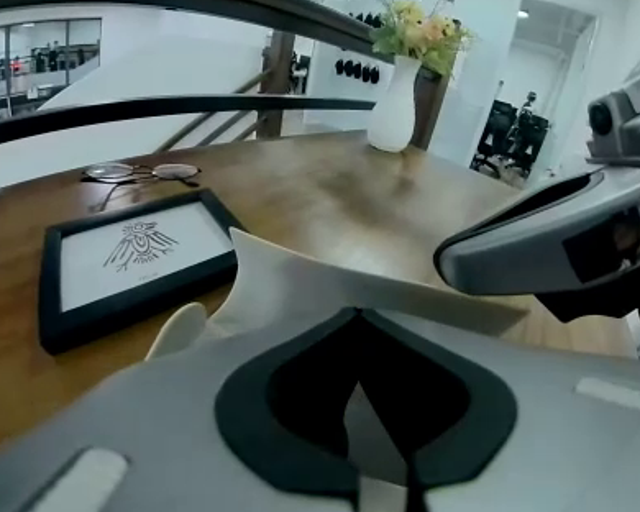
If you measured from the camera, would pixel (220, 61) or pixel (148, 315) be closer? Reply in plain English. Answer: Pixel (148, 315), it seems.
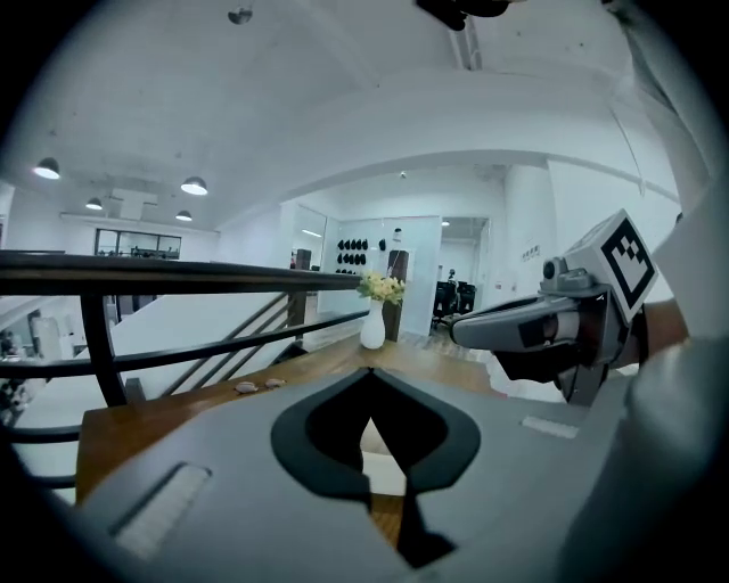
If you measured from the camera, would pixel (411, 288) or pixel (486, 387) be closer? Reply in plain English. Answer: Pixel (486, 387), it seems.
